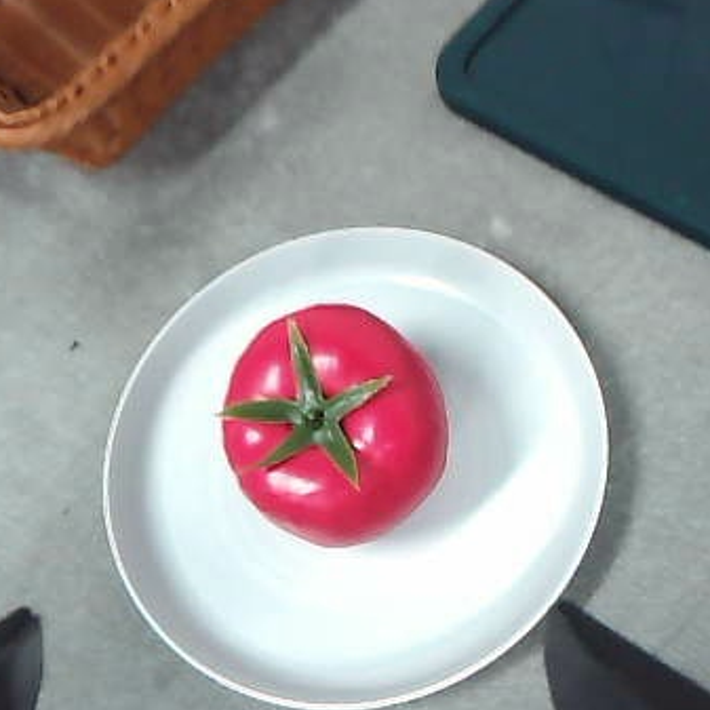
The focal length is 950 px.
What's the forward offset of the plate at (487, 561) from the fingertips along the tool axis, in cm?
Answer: 18.1 cm
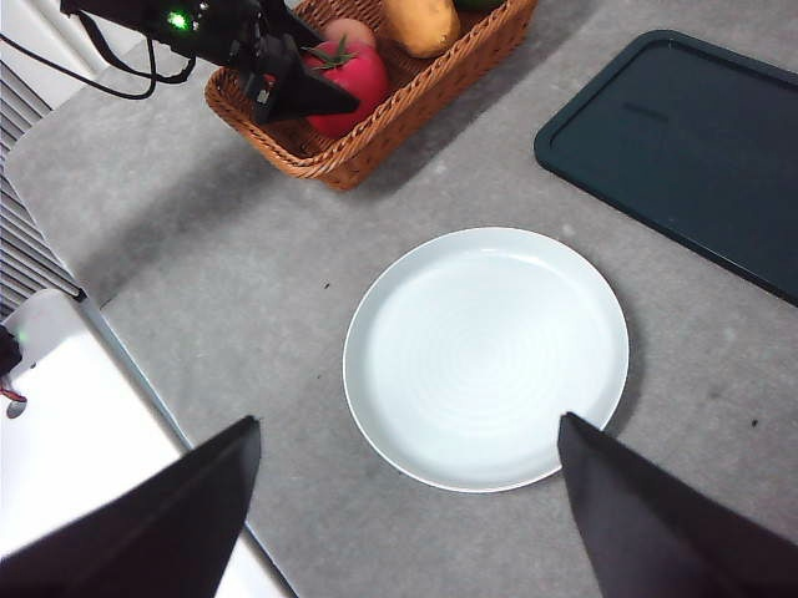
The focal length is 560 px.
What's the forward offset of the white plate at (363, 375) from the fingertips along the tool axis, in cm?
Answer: 23.7 cm
